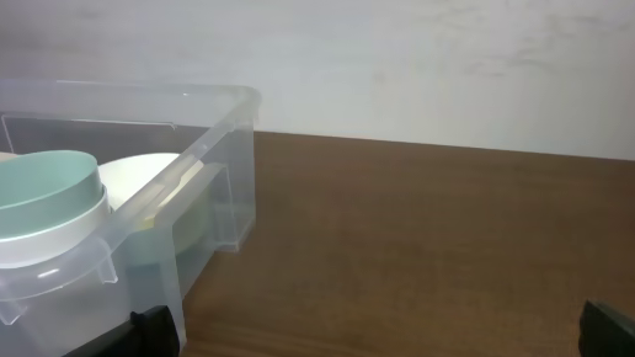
the small bowl @ (x=28, y=204) left-right relation to gripper: left
TCP to the small bowl @ (x=28, y=204) along tool axis (meters): 0.12
